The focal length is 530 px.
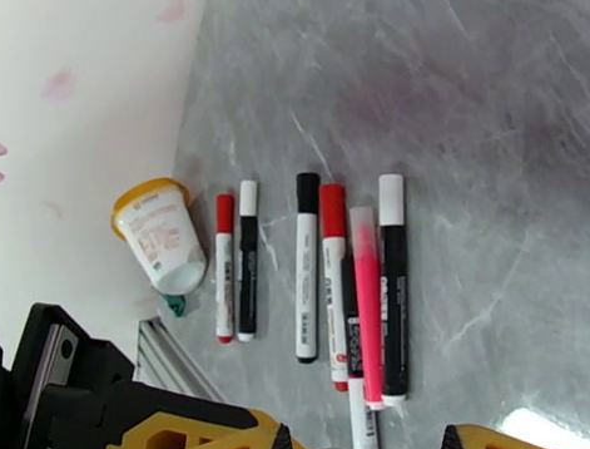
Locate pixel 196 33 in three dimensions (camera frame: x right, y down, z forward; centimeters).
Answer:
(-14.4, -26.3, 70.3)

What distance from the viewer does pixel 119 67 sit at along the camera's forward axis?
2.183 ft

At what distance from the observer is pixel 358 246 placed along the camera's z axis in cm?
34.4

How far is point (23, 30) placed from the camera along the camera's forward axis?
58.5cm

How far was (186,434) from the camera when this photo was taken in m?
0.12

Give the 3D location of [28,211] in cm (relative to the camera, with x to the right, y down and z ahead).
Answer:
(-36.9, -1.1, 65.6)

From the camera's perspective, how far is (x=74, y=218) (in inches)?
27.21

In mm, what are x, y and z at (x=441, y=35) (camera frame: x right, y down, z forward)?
(89, -117, 306)

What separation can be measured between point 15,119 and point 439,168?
561 millimetres

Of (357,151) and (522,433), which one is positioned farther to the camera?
(357,151)

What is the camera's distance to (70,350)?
0.15m

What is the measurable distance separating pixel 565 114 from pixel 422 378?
17.6 cm

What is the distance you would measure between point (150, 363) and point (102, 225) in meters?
0.21

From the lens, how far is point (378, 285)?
33.6cm

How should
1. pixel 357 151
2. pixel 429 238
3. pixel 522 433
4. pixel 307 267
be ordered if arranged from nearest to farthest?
pixel 522 433 < pixel 429 238 < pixel 357 151 < pixel 307 267

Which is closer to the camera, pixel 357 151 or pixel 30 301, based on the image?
pixel 357 151

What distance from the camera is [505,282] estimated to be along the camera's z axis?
0.862ft

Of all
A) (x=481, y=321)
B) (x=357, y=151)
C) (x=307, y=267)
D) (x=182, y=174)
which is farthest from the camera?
(x=182, y=174)

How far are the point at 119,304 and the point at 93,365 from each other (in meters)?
0.64

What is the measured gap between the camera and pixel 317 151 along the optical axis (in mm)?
410

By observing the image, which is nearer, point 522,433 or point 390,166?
point 522,433

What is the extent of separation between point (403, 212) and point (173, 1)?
1.690 ft

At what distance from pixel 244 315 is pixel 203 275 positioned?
117mm
